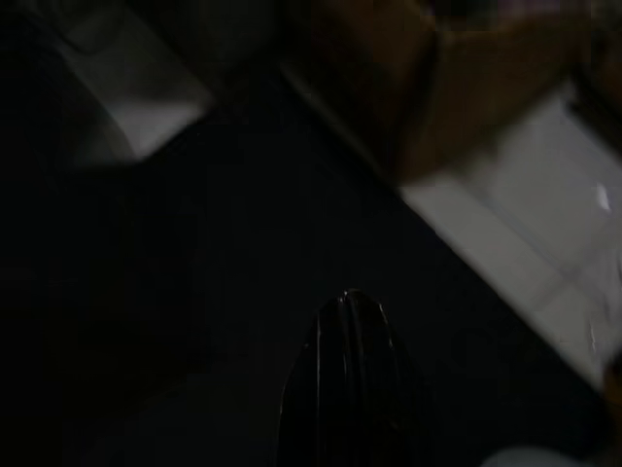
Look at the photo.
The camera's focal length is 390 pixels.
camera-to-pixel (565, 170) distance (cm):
80.0
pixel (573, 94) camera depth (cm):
86.0
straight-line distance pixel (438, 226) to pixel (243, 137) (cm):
45.1
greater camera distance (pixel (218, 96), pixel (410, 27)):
pixel (218, 96)
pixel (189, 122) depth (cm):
83.5
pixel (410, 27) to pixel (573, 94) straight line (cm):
57.3
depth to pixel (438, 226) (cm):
75.4
